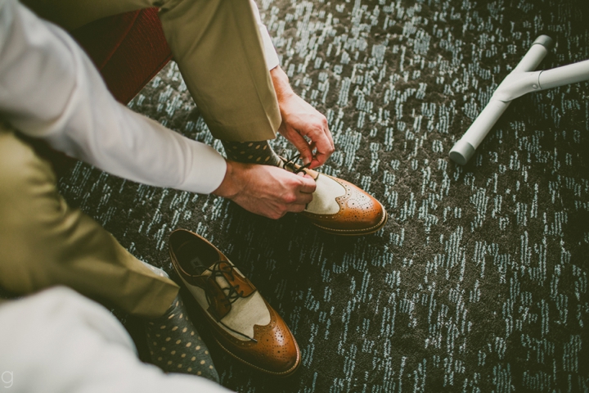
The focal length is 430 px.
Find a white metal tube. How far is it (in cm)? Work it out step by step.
Location: (496, 104)
Endpoints: (454, 161), (547, 37)
Size in the image = √((547 − 454)² + (161 − 37)²) = 155 px
True size ≈ 28.5 cm
Depth = focal length × true size / size in the image = 430 × 28.5 / 155 = 79.1 cm
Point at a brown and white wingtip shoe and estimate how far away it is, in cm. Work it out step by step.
Location: (233, 306)
Endpoints: (173, 232), (290, 373)
Size in the image = √((290 − 173)² + (373 − 232)²) = 183 px
True size ≈ 28.8 cm
Depth = focal length × true size / size in the image = 430 × 28.8 / 183 = 67.7 cm
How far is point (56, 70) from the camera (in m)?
0.429
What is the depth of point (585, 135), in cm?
79.3
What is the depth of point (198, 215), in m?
0.769
